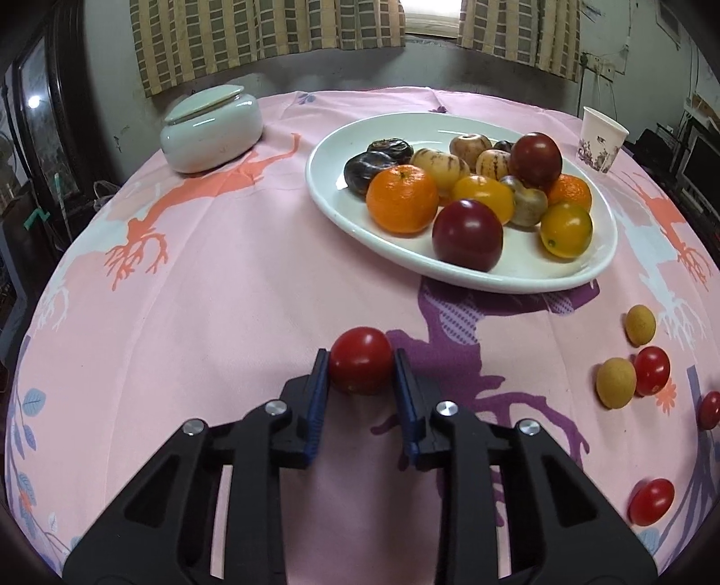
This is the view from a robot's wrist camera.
Q: does the camera sit more than 4 cm from point 567,447
Yes or no?
A: Yes
Q: am i right that point 334,331 is further from camera than point 373,173
Yes or no?
A: No
Q: depth check: point 390,279 beyond point 163,208? Yes or no?
A: No
Q: Is point 437,189 or point 415,350 the nearer one?
A: Point 415,350
